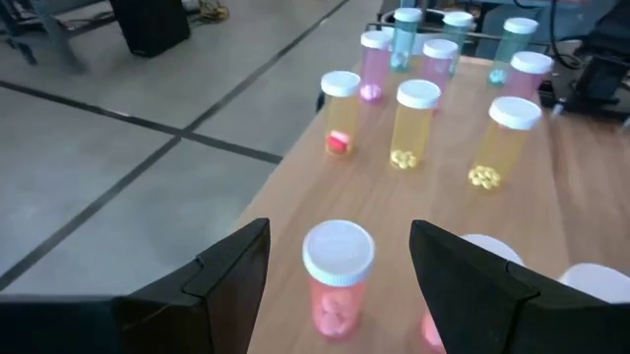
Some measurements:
Required end-effector translation to the pink bottle @ [336, 278]?
0.3 cm to the left, 1.8 cm down, 0.1 cm back
